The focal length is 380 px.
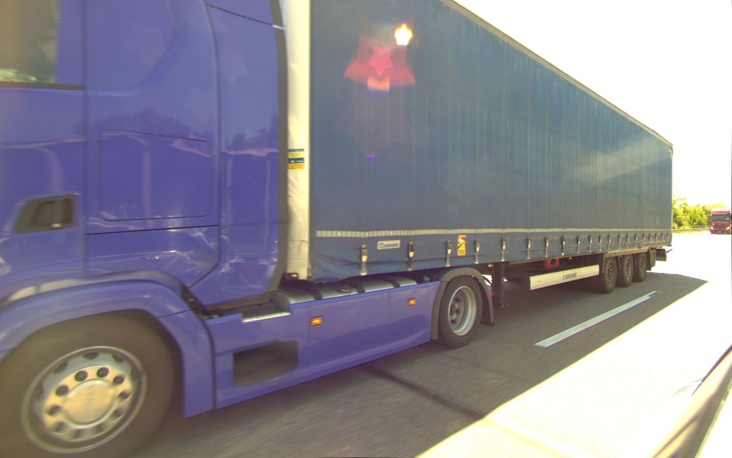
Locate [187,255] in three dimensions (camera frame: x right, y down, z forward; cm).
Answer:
(-119, 20, 258)

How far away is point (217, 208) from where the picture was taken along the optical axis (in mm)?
2699

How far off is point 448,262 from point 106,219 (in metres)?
3.33

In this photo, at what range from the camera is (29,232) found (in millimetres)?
2068

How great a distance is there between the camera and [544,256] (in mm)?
6096

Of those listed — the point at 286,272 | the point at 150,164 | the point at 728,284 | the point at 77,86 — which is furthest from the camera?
the point at 728,284

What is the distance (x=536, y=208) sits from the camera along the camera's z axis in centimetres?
578

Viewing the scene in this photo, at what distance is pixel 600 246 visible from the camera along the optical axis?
765 centimetres

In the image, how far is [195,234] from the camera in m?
2.61

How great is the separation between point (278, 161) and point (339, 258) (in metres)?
0.97

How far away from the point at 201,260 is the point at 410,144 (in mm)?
2313

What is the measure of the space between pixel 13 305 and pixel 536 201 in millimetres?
5961

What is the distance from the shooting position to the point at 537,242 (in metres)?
5.82

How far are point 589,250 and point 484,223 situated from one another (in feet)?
12.5

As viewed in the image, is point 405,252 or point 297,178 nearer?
point 297,178

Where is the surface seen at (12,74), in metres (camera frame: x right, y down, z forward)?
(-3.07, -1.27, 3.33)

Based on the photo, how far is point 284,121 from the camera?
10.0ft

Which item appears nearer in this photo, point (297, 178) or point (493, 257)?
point (297, 178)

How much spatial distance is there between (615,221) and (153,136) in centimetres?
895

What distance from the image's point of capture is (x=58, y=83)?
2089 mm

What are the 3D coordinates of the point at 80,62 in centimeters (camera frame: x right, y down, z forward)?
(-166, -92, 224)

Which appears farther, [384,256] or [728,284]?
[728,284]

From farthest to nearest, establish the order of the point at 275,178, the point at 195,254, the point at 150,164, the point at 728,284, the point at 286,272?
the point at 728,284, the point at 286,272, the point at 275,178, the point at 195,254, the point at 150,164
